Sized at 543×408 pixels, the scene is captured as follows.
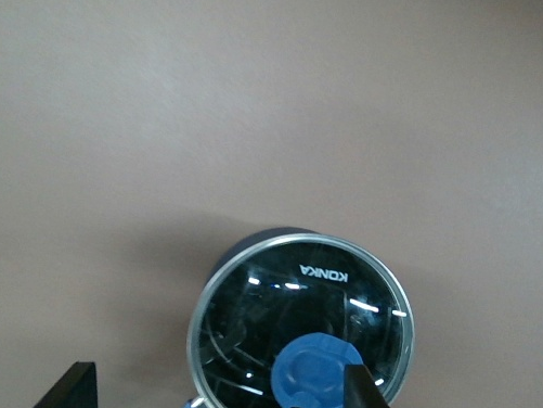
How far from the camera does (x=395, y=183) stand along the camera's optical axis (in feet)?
1.299

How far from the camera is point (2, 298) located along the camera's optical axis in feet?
1.194

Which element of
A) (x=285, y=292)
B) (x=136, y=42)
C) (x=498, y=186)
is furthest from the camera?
(x=498, y=186)

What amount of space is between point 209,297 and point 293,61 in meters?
0.215

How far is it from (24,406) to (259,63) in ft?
1.263

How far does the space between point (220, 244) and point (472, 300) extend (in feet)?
0.827

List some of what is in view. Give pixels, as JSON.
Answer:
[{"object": "lid", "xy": [267, 328]}, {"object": "knob", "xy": [315, 377]}]

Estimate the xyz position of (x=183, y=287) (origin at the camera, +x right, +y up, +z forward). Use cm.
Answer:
(-8.2, -7.7, 38.4)

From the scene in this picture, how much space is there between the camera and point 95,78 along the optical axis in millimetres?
353

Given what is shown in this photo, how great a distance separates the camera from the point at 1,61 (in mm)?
341

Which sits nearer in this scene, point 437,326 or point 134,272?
point 134,272

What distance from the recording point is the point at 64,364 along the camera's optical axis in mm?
378

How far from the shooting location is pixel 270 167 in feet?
1.250

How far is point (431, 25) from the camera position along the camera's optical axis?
38.3 centimetres

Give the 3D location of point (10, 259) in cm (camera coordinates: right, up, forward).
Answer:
(-23.4, -5.0, 36.1)

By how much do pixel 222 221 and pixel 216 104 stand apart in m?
0.104

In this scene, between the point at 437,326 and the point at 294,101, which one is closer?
the point at 294,101

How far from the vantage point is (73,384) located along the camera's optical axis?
0.127m
